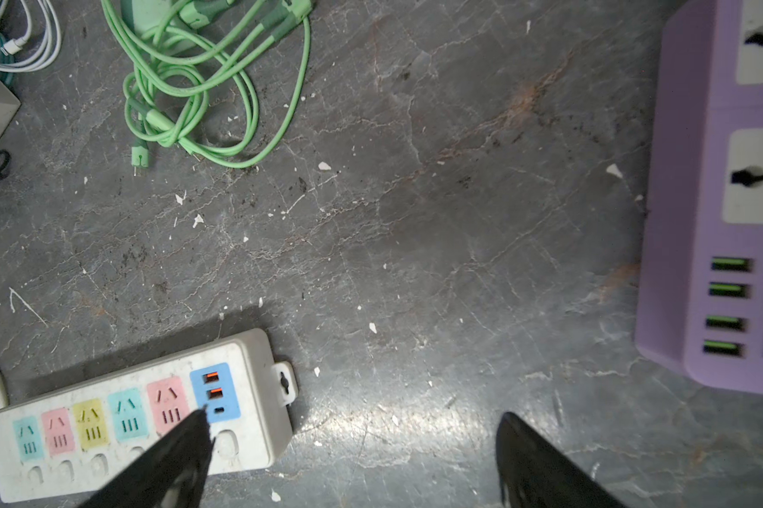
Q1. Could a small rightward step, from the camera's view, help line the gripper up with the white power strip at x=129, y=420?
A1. no

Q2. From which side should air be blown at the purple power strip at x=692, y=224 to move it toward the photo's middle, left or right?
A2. right

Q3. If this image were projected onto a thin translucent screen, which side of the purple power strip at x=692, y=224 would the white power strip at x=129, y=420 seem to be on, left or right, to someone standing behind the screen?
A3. right

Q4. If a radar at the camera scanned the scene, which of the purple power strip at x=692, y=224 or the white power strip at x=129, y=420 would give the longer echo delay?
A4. the white power strip

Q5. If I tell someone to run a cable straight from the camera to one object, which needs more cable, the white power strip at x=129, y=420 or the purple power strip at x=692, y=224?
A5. the white power strip

